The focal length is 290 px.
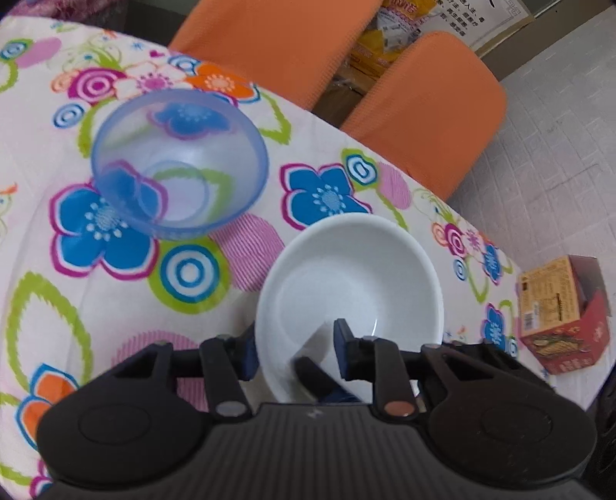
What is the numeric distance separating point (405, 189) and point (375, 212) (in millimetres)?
72

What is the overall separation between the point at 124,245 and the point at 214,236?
56 millimetres

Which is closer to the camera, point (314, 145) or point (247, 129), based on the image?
point (247, 129)

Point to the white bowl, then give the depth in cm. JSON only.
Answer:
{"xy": [354, 277], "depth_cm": 16.7}

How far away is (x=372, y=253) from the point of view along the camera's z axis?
0.518 ft

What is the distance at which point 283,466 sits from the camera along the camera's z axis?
43 millimetres

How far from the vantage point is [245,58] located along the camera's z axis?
522 mm

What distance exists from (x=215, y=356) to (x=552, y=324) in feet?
1.45

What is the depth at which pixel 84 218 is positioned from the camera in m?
0.12

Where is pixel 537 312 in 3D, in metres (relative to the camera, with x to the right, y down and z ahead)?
(0.340, 0.088, 0.343)

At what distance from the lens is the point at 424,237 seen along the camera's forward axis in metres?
0.29

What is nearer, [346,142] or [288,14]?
[346,142]

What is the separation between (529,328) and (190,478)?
470 mm

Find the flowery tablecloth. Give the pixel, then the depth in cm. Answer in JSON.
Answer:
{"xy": [77, 308], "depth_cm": 10.9}

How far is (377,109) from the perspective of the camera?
610mm

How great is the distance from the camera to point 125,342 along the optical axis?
0.12 meters

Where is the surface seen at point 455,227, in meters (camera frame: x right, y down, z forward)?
(0.176, -0.037, 0.337)

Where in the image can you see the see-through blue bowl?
[179, 164]

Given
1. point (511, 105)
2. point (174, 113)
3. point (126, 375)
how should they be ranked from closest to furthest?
1. point (126, 375)
2. point (174, 113)
3. point (511, 105)

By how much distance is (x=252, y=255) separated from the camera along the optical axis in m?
0.18
